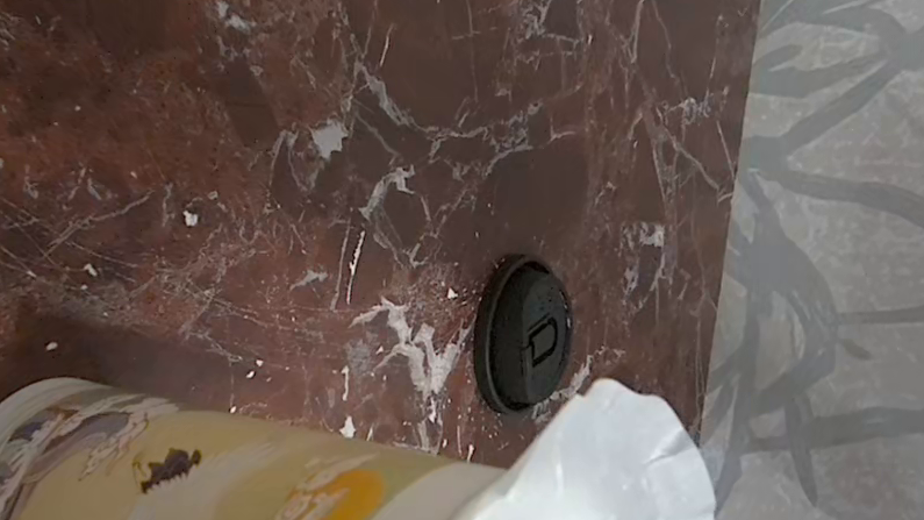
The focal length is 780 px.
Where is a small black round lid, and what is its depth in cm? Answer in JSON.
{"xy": [525, 335], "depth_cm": 43.8}
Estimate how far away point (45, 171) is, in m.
0.24
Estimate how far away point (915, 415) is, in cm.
71.6
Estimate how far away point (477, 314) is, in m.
0.44
